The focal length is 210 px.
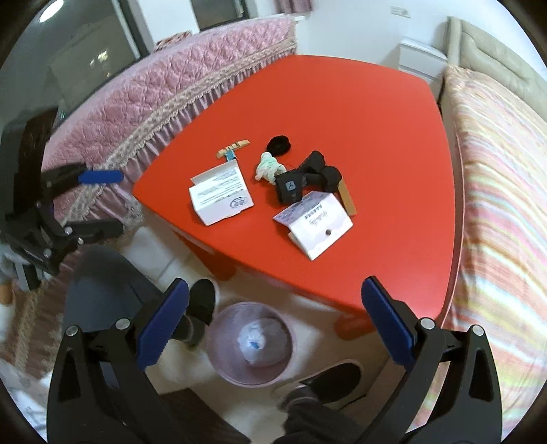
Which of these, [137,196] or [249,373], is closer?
[137,196]

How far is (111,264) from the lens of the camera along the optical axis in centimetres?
28.8

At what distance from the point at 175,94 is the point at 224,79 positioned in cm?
16.3

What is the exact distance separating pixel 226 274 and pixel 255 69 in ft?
2.291

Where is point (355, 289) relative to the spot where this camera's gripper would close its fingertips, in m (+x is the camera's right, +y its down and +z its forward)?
(0.083, 0.033, 0.066)

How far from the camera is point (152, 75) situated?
1.043 ft

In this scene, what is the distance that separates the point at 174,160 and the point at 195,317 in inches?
19.80

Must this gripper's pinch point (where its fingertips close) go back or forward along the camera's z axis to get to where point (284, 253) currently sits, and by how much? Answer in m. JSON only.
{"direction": "forward", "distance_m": 0.100}

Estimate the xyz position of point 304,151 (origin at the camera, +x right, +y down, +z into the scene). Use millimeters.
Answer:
(48, -108, 308)

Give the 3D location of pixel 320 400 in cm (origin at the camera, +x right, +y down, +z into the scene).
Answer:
(13.5, 51.0, 42.9)

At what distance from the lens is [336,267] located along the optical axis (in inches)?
8.30

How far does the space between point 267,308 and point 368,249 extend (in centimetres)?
31.9

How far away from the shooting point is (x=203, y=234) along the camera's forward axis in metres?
0.259

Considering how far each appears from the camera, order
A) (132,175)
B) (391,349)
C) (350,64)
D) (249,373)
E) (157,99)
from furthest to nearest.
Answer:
(350,64), (249,373), (132,175), (157,99), (391,349)

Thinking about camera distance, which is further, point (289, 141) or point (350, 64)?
point (350, 64)

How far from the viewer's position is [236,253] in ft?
0.783

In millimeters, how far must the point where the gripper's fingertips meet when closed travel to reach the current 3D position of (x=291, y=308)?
563

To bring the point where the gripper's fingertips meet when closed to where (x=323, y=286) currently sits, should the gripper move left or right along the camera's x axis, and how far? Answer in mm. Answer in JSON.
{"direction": "right", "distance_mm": 50}

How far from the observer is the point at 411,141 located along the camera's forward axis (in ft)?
0.954

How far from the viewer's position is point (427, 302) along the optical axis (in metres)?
0.169

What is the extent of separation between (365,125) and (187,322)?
0.629m

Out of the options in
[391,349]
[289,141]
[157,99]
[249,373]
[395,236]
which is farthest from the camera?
[249,373]

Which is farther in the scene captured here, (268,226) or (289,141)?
(289,141)

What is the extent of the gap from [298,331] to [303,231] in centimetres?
50.3

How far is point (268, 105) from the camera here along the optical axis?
0.400m

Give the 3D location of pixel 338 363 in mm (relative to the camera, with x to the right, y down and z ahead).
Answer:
(195, 422, 500)

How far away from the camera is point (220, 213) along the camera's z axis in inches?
9.97
